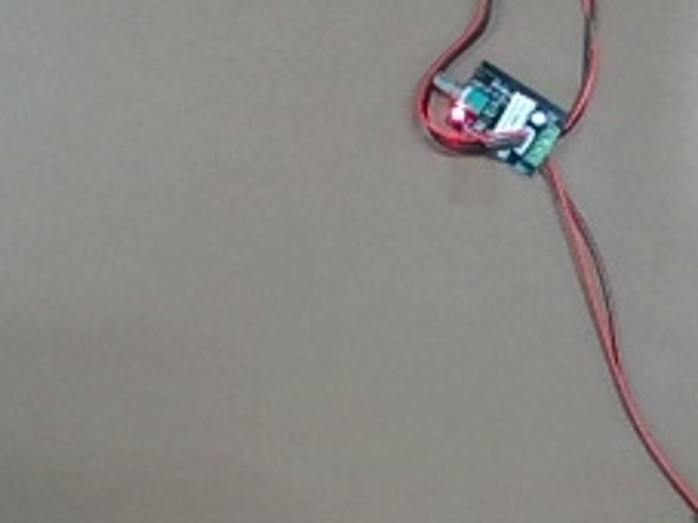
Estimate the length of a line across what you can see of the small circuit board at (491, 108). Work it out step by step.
Real size ≈ 5.2 cm
Edges: (459, 87), (551, 148)
Apparent size = √((551 − 459)² + (148 − 87)²) = 110 px
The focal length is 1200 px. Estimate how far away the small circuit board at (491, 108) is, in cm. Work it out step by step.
Depth = focal length × real size ÷ apparent size = 1200 × 5.2 ÷ 110 = 56.7 cm
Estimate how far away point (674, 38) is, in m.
0.568
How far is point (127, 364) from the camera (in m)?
0.587
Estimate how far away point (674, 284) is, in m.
0.580
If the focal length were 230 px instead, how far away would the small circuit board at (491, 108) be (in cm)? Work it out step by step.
Depth = focal length × real size ÷ apparent size = 230 × 5.2 ÷ 110 = 10.9 cm
